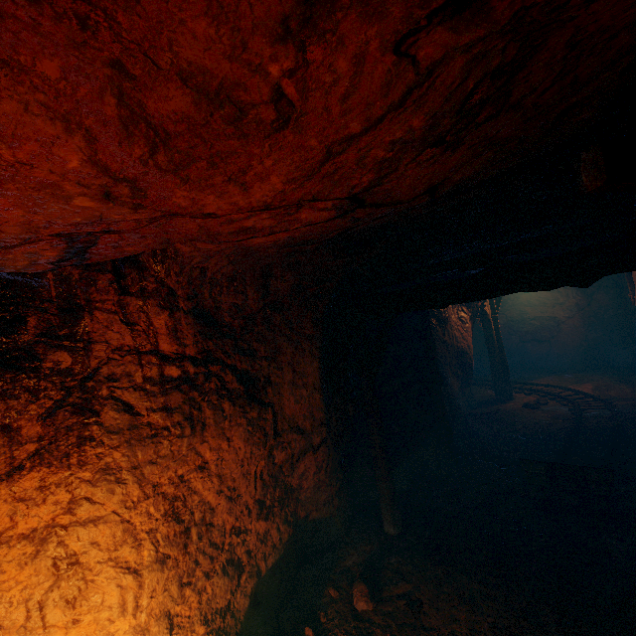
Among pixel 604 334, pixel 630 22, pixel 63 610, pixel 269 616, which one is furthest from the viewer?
pixel 604 334

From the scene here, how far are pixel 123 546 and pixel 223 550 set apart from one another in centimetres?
125

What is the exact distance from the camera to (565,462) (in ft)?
21.4

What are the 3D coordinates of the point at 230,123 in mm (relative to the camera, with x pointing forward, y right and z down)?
(1191, -329, -728)

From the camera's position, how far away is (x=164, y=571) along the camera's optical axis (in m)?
3.13

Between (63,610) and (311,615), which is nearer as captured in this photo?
(63,610)

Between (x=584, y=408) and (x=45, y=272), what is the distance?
480 inches

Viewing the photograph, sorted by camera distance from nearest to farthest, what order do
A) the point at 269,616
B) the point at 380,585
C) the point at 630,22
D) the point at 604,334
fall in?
the point at 630,22 → the point at 269,616 → the point at 380,585 → the point at 604,334

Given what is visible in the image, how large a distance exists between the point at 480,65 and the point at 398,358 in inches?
241

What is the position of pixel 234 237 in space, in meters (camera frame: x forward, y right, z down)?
(2.42, -0.64, -0.62)

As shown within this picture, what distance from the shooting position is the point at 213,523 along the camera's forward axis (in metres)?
3.67

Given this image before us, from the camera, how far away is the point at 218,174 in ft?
5.09

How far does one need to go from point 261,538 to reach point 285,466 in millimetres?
918

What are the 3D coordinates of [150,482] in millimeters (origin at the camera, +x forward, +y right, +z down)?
(3154, -1661, 1631)

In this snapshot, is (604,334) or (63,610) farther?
(604,334)

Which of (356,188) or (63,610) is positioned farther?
(63,610)

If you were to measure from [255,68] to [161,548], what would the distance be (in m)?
3.96

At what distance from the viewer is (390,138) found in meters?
1.40

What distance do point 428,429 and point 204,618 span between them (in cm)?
538

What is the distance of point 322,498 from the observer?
17.4 feet

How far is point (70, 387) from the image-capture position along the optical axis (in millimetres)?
2904

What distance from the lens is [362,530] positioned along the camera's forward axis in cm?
561

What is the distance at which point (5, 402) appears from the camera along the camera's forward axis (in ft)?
8.76
